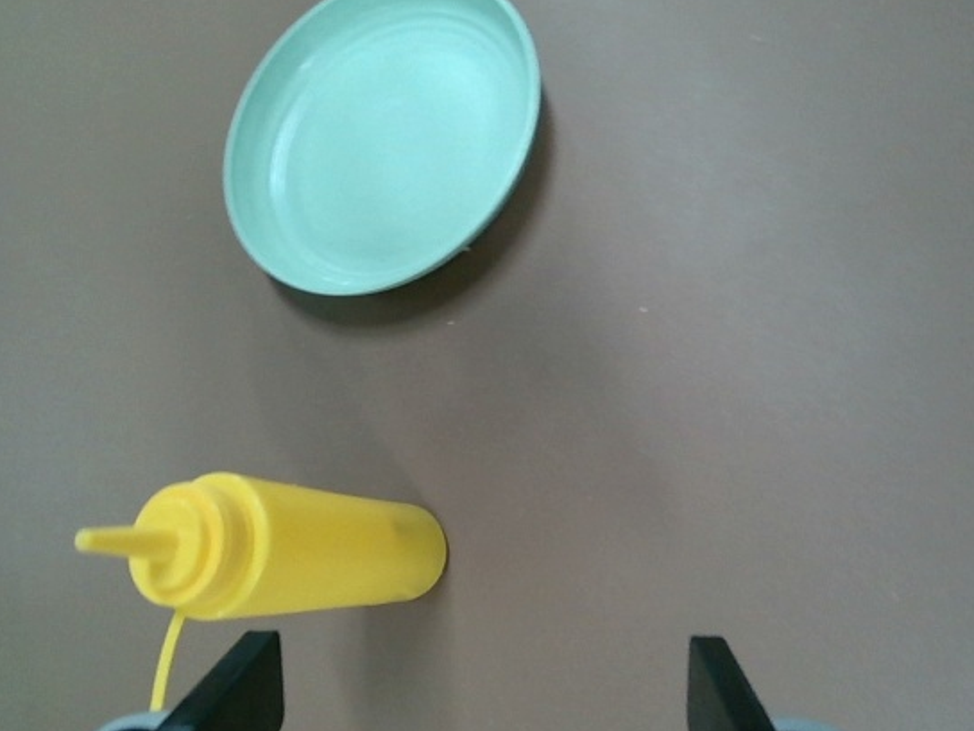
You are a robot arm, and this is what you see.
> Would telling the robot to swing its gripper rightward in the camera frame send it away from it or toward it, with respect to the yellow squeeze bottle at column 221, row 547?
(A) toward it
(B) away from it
B
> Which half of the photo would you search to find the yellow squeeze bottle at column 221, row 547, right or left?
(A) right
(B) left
B
